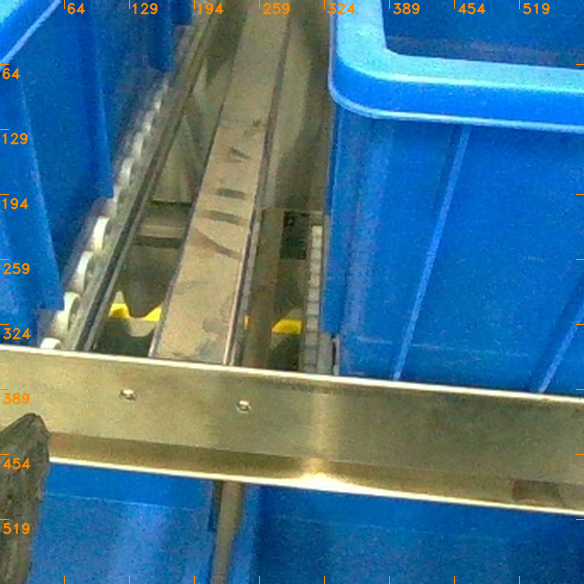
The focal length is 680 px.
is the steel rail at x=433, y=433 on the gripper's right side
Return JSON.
{"result": true}
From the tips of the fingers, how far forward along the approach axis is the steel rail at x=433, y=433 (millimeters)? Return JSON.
{"result_mm": 158}
